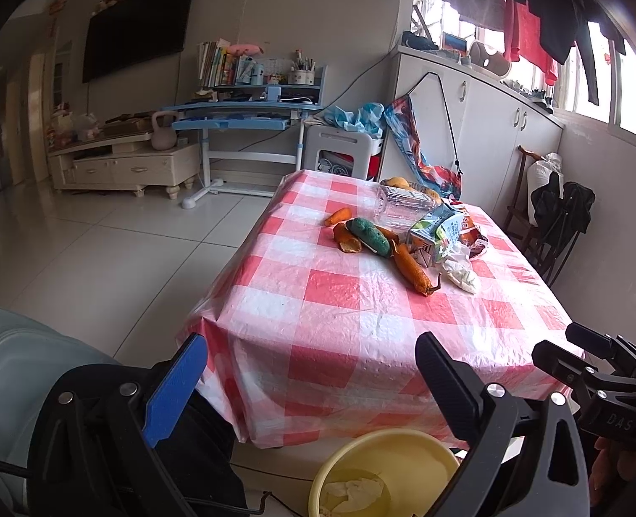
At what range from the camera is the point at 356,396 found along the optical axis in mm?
231

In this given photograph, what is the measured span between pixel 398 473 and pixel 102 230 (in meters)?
1.560

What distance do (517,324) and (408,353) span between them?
0.175 m

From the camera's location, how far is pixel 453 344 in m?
0.214

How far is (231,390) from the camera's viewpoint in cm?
23.8

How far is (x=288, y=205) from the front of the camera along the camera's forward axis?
41.5cm

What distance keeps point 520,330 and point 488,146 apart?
133.2 cm

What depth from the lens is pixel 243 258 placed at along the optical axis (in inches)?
11.41

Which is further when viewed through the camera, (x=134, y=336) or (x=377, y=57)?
(x=377, y=57)

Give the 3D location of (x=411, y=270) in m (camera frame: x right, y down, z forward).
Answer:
(0.108, 0.014, 0.286)

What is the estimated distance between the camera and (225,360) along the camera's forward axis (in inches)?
8.50

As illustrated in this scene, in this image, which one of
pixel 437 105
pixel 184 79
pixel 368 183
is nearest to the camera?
pixel 368 183

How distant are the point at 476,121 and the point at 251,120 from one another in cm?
113.8

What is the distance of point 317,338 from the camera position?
206mm

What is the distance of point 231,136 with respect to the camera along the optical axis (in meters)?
1.431

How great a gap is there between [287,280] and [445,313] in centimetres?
17.5

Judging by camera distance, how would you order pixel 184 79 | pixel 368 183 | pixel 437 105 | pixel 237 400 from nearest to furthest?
1. pixel 237 400
2. pixel 368 183
3. pixel 437 105
4. pixel 184 79

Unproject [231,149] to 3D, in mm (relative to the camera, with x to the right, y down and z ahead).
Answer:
(-539, -692, 1467)

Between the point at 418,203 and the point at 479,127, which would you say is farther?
the point at 479,127

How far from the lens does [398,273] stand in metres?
0.304

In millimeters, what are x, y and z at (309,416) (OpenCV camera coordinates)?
(-9, 199, 283)

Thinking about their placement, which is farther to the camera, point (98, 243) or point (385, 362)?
point (98, 243)

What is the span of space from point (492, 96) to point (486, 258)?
4.053 feet
